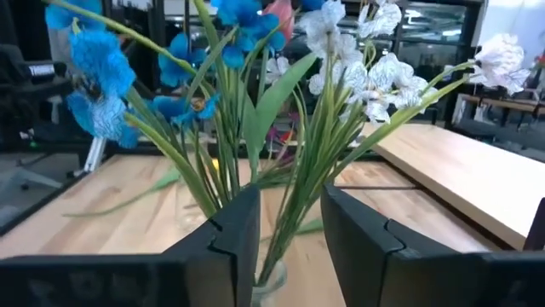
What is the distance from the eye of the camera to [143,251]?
14.41 inches

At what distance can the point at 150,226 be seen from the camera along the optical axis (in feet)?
1.381

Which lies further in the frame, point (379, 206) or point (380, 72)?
point (379, 206)

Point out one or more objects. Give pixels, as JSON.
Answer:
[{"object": "bouquet", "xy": [255, 128]}]

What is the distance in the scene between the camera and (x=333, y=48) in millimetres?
197

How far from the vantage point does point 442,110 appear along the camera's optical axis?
14.166 ft

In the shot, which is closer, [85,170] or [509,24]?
[85,170]

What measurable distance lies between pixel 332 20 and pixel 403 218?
1.348 ft

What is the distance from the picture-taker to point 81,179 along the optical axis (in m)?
0.552

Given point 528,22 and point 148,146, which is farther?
point 528,22

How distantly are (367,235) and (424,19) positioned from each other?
17.136ft

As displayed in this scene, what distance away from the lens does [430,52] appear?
14.208 feet

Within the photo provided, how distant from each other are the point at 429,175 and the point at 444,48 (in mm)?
4952

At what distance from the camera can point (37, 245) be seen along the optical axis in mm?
362

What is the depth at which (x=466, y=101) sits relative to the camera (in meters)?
3.459

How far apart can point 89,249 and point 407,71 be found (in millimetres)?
417

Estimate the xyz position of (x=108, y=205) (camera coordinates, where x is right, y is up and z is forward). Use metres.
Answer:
(-0.277, -0.092, 0.468)

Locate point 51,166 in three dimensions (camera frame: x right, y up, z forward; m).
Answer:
(-1.771, -0.129, 2.213)
